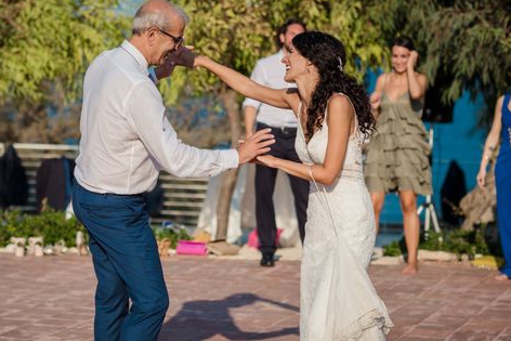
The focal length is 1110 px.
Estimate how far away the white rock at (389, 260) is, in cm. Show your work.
Edge pixels: (371, 260), (404, 260)
Actual span: about 33.4 cm
Apparent span = 404 - 371 = 33 px
Distance from the camera = focal length * actual span / apparent span = 1110 * 33.4 / 33 = 1123.5 cm
